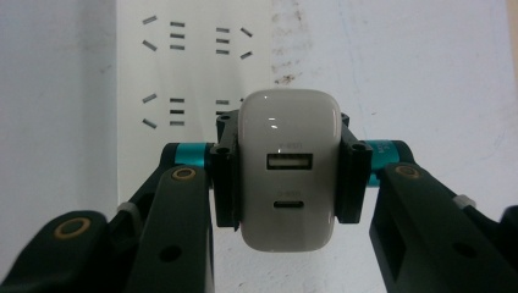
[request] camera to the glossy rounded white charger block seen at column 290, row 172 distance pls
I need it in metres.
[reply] I'd estimate 0.088 m.
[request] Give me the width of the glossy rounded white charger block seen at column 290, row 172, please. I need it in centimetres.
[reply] Approximately 3.1 cm.
